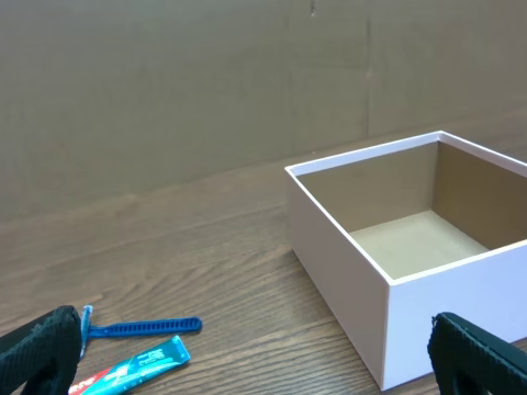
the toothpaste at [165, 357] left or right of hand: left
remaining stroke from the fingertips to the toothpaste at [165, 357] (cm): 13.1
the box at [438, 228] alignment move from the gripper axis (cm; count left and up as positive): (-20.5, -13.7)
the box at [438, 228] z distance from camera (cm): 40.5
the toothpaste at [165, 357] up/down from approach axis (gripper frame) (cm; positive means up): -17.1
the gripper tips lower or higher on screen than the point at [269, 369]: higher
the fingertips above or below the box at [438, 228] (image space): below
